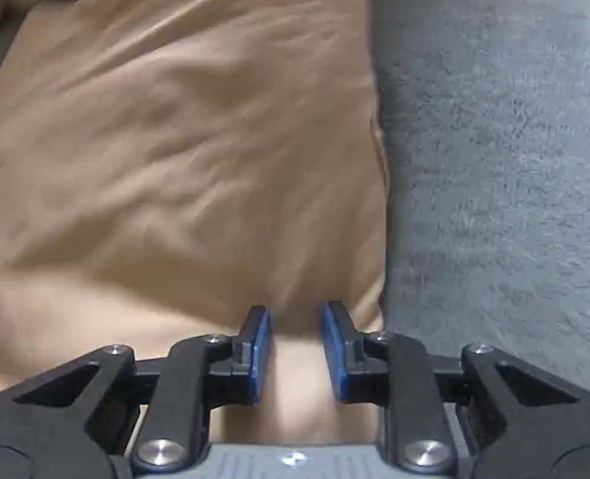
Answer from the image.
closer one (pixel (534, 98), pixel (588, 356)):
Pixel (588, 356).
closer one (pixel (158, 370), pixel (415, 150)):
Pixel (158, 370).
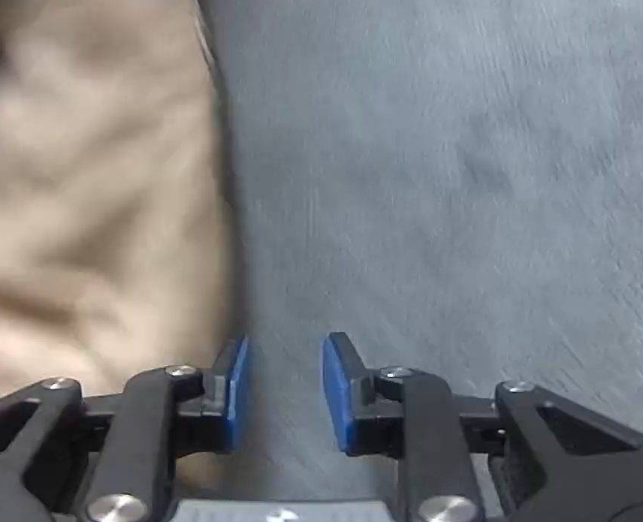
closer one (pixel (410, 155), pixel (366, 484)):
Pixel (366, 484).
closer one (pixel (436, 494), pixel (425, 89)):
Pixel (436, 494).
